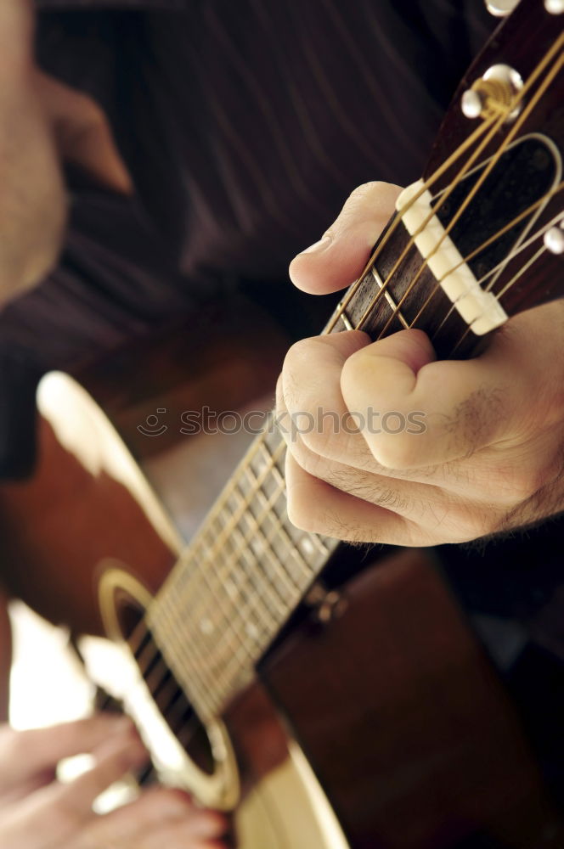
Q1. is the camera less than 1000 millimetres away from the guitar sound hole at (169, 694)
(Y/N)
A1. Y

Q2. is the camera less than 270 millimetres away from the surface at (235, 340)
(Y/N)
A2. N

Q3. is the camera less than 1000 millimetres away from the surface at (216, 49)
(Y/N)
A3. Y

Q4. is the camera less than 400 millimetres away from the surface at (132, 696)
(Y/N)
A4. N

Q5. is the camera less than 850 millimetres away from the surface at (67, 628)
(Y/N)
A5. Y

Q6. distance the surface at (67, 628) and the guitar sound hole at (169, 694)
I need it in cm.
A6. roughly 12.7 centimetres

